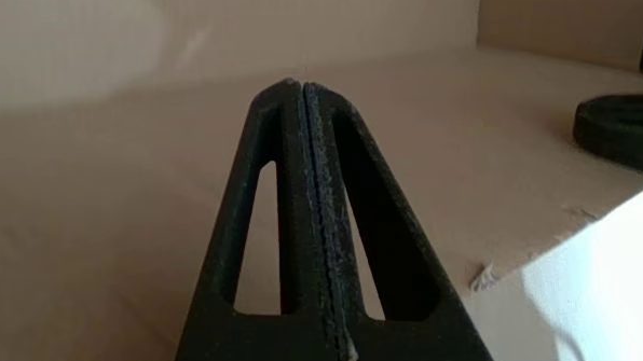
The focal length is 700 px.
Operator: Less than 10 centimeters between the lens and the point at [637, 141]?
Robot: nope
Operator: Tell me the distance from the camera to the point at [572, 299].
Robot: 50.5 centimeters
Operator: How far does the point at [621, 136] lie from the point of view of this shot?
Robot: 22.0 centimeters
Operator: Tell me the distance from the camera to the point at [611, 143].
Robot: 22.3 centimeters
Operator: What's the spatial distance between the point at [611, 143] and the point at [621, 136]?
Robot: 0.4 centimeters
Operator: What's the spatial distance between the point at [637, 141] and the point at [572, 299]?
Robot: 31.1 centimeters
